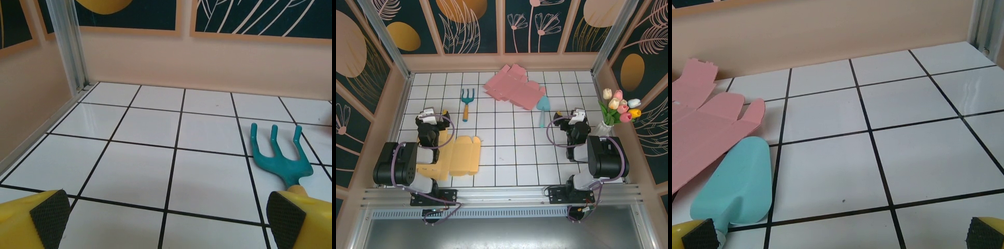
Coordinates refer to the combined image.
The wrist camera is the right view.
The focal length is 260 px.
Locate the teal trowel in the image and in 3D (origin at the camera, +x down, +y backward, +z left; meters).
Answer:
[737,183], at (0.053, -0.228, 0.089)

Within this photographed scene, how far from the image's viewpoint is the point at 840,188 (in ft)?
0.749

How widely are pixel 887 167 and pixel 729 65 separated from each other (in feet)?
1.189

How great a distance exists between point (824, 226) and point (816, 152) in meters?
0.088

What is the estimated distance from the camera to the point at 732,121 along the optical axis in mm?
329

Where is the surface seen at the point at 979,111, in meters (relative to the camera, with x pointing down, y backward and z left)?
(-0.015, -0.290, -0.156)

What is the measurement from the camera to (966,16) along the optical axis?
1.507ft

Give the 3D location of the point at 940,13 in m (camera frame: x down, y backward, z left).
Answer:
(-0.188, -0.453, -0.173)

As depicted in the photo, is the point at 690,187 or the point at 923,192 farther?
the point at 690,187

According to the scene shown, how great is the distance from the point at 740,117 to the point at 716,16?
0.652ft

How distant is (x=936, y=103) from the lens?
1.023ft

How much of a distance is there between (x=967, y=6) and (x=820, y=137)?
35.8cm

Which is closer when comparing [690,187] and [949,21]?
[690,187]

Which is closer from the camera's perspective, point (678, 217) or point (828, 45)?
point (678, 217)

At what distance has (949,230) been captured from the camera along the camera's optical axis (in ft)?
0.604

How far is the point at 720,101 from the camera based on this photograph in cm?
36.5

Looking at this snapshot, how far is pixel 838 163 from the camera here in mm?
253

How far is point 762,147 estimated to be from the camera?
0.262m
